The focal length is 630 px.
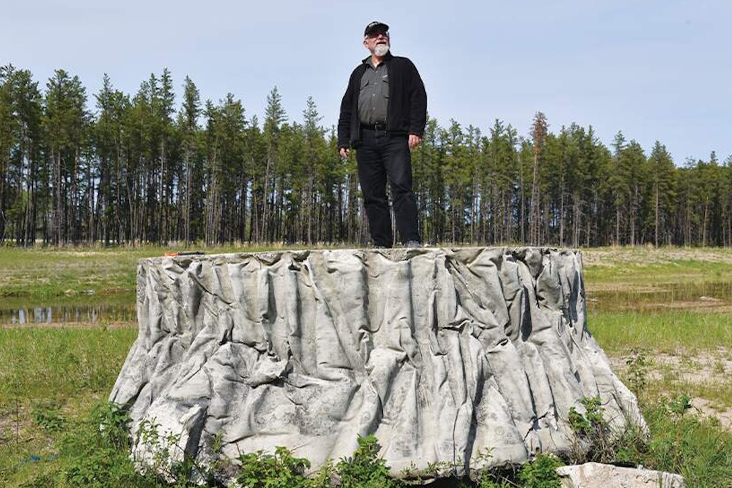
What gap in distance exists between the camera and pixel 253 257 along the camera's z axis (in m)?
5.62

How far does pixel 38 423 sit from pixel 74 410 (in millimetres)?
1915

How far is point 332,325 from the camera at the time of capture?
537cm

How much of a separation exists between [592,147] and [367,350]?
3174 inches

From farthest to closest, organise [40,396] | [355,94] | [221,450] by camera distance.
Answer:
1. [40,396]
2. [355,94]
3. [221,450]

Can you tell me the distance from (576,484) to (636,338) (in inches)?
367

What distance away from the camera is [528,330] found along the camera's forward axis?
5826 millimetres

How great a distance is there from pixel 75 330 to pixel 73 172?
54122 millimetres

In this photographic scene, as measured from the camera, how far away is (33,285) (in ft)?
87.8

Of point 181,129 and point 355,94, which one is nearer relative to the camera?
point 355,94

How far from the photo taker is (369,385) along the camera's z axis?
5187 mm

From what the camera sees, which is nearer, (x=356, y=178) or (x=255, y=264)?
(x=255, y=264)

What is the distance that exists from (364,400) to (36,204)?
236 feet

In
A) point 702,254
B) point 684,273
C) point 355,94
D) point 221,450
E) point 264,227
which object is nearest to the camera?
point 221,450

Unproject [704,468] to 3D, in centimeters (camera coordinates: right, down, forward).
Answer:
(286, 190, 532)

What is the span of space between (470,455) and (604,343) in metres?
8.64

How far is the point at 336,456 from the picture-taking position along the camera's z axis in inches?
195

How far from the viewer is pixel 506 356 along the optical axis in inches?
215

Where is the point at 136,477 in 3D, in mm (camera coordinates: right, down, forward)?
(-1779, 1813, 4914)

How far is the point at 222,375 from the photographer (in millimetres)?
5344

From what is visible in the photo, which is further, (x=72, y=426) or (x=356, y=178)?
(x=356, y=178)

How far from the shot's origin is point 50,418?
21.2 ft

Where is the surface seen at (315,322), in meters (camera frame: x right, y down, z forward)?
(-0.43, 0.67, 5.42)
